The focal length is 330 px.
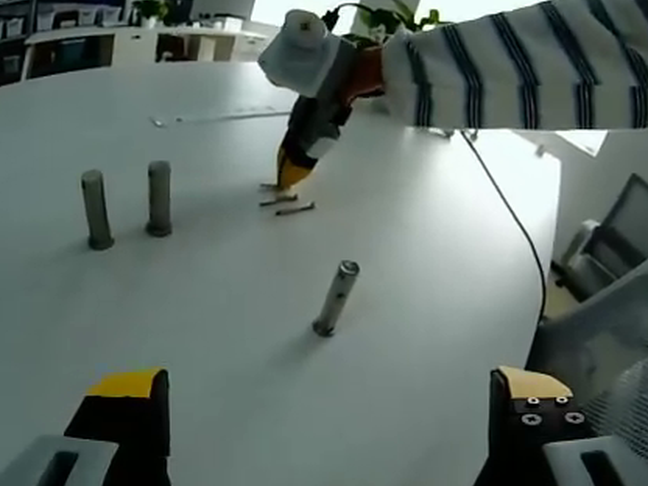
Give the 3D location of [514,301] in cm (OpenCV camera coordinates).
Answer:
(21.9, 6.9, 33.3)

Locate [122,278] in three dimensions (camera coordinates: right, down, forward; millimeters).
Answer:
(-157, 29, 223)

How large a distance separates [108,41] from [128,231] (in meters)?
2.989

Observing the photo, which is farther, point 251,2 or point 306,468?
point 251,2

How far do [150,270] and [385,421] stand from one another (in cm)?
20.8

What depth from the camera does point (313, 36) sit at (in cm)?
23.0

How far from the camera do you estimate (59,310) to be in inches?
7.04

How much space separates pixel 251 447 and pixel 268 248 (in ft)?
0.592

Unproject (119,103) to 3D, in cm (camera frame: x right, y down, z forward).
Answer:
(-39.7, -26.6, 50.9)

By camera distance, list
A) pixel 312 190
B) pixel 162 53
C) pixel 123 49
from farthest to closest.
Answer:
pixel 162 53 > pixel 123 49 > pixel 312 190

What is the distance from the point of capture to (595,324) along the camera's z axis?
0.785 ft

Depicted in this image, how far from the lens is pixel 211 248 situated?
0.917 feet

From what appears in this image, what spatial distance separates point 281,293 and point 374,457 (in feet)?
0.470

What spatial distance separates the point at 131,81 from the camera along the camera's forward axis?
0.635 meters

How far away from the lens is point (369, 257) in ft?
1.077

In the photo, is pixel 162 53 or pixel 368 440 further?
pixel 162 53

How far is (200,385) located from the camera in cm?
18.0

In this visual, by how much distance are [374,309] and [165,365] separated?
0.171m

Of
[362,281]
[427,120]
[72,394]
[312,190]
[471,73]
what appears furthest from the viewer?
[312,190]

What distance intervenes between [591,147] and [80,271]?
266.1 cm

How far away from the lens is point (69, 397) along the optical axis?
0.138 m

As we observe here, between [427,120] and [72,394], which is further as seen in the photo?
[427,120]

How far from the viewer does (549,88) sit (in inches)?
7.54
